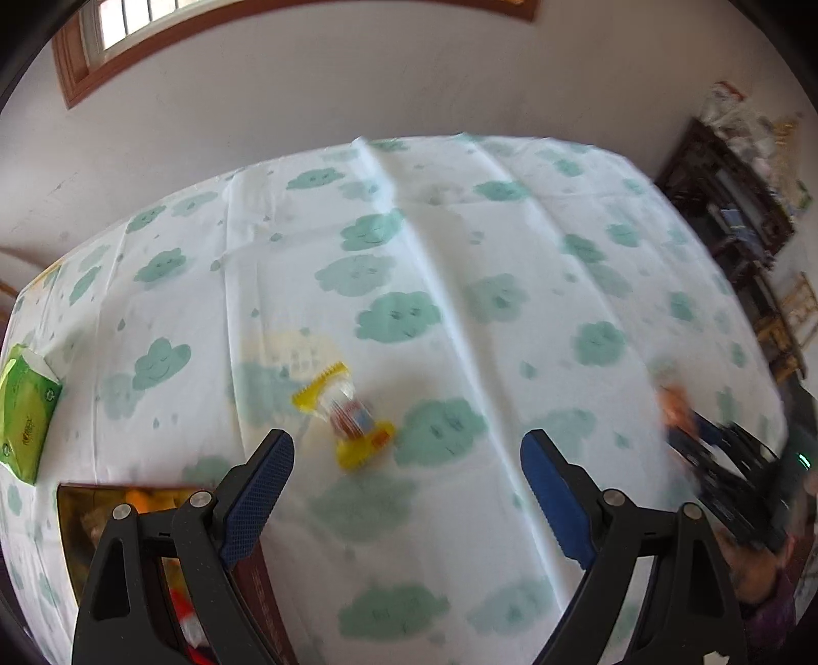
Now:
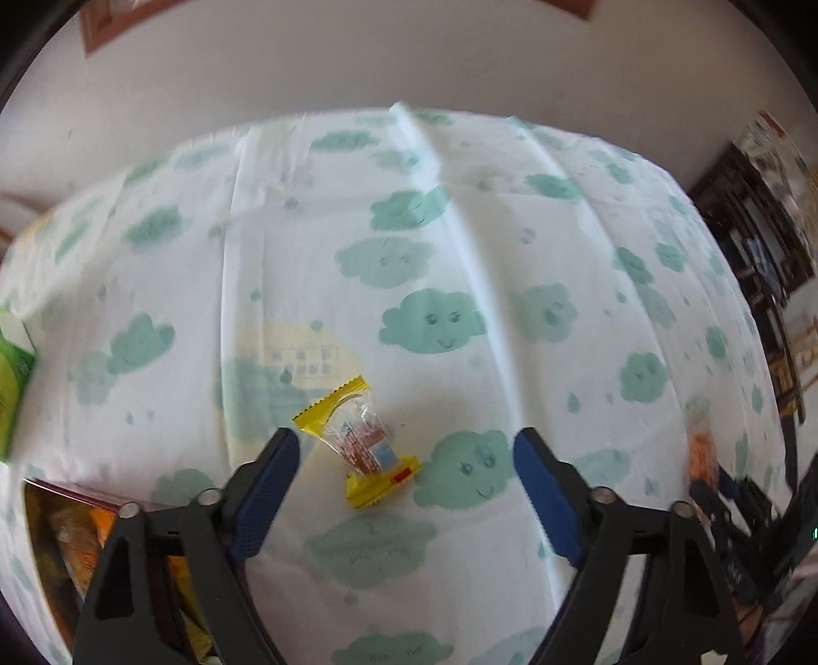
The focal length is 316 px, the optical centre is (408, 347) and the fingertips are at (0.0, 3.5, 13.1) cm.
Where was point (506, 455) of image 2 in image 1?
[470, 418]
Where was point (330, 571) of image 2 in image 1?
[330, 529]
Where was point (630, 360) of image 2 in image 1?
[583, 330]
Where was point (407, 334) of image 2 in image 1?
[377, 329]
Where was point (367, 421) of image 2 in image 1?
[349, 397]
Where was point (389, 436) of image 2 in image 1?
[368, 407]
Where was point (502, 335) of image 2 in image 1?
[456, 321]
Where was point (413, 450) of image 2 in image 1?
[388, 418]
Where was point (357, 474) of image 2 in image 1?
[344, 440]
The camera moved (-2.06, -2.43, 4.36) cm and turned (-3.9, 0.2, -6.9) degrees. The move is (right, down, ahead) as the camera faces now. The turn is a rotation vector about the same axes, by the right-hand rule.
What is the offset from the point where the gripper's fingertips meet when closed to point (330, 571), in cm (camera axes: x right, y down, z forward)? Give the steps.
Match in image 1: (330, 529)
Lens distortion: too large to triangulate
Depth by eye: about 13.6 cm
Right of the camera: about -4.2 cm
Down from the camera: about 12.1 cm
Offset = (right, down, depth) - fingertips = (-4.2, 12.1, 13.6) - (0.0, 3.5, 13.1) = (-4.2, 8.6, 0.5) cm
Would closing now pinch that exact spot? no
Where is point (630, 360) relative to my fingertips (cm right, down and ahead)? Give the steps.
Match in image 1: (583, 330)
Lens distortion: too large to triangulate
Depth by eye: about 21.1 cm
Right of the camera: about 18.1 cm
Down from the camera: about 1.1 cm
Offset = (right, down, depth) - fingertips = (18.1, 1.1, 21.1) - (0.0, 3.5, 13.1) = (18.1, -2.4, 8.0) cm
Would closing now pinch that exact spot? no
